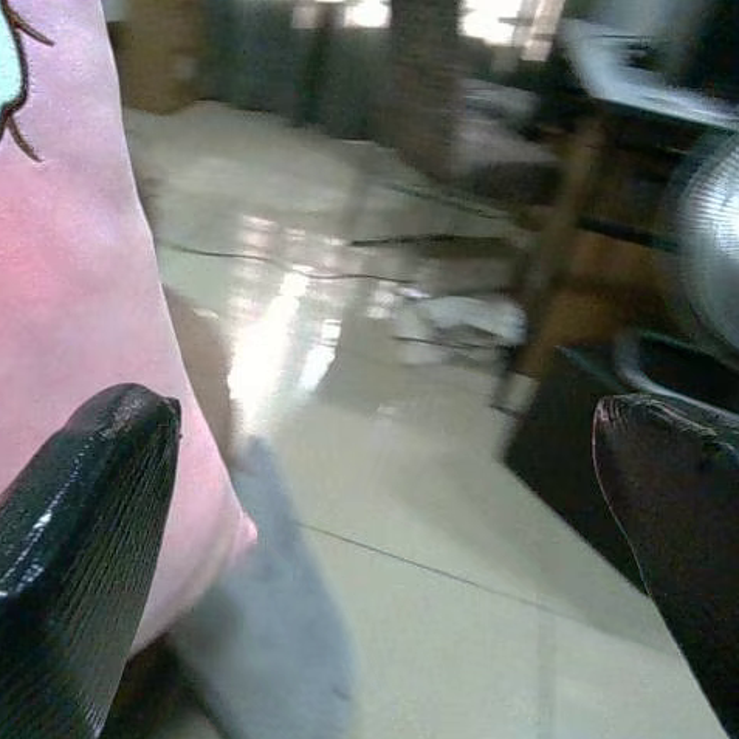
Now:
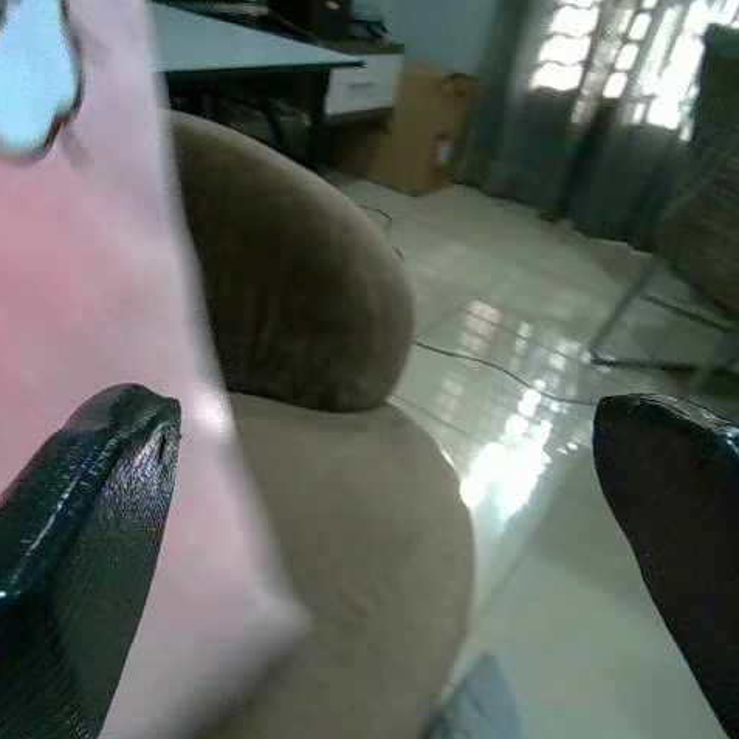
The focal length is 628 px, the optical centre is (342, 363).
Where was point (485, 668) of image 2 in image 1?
[255, 451]
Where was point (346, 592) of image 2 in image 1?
hidden
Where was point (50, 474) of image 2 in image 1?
on the gripper
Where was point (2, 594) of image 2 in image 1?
on the gripper
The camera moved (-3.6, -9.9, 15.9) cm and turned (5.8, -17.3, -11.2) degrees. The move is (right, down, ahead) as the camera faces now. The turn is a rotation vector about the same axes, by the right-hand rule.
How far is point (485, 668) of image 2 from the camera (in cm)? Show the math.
Match in image 1: (255, 451)
Lens distortion: small
With the camera's turn undone = (255, 451) rotated by (-5.8, 17.3, 11.2) degrees = (423, 517)
Disparity in y = 517 - 668 = -151 px
Pixels from centre = 517 - 363 = 154 px
Depth = (focal length * move down - pixels from centre * move ahead) / disparity = (628 * (-9.9) - 154 * 15.9) / (-151) = (-6217.2 - 2448.6) / (-151) = -8665.8 / (-151) = 57.4 cm
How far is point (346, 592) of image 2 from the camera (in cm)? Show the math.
Match in image 1: hidden, so can't triangulate
Depth ~ 54.0 cm
